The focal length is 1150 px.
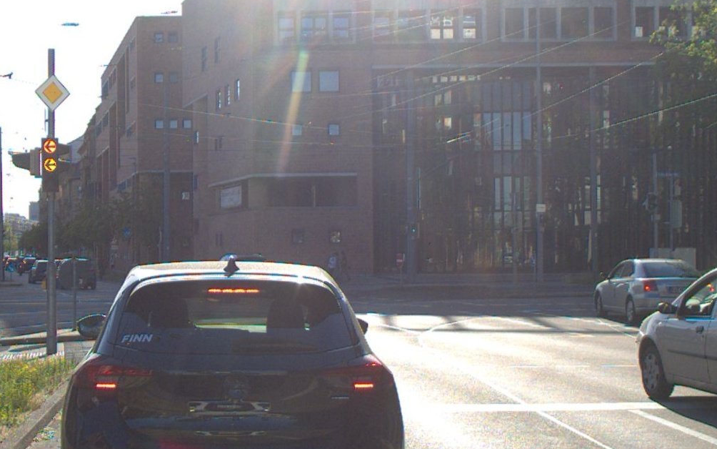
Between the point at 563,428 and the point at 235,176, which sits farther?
the point at 235,176

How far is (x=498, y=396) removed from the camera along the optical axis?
41.7 ft

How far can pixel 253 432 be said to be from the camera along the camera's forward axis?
5.22 metres

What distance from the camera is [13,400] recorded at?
409 inches

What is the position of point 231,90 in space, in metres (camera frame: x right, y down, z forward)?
(-8.74, -8.83, 79.36)

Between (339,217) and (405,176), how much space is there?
4.91m

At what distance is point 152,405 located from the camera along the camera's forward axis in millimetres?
5192

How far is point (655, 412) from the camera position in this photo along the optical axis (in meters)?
11.6

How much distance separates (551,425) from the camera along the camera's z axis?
1071cm

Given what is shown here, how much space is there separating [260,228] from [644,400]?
6278 cm

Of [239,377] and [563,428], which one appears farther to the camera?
[563,428]

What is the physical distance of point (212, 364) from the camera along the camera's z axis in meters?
5.27

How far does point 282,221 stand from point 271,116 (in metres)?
6.48

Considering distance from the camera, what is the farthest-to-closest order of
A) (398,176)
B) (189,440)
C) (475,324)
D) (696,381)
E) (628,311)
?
1. (398,176)
2. (628,311)
3. (475,324)
4. (696,381)
5. (189,440)

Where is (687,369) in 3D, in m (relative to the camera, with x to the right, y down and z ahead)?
(3.42, 1.44, 12.41)

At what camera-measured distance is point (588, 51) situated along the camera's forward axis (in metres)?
76.4

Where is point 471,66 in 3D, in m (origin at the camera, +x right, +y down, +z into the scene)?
(7.27, -9.72, 75.87)

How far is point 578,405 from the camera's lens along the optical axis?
12142mm

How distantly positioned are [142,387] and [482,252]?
68313 millimetres

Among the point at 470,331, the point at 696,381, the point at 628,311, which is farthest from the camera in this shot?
the point at 628,311

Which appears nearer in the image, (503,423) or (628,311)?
(503,423)

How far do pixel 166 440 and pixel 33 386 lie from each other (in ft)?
19.4

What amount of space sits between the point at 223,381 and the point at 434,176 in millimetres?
69287
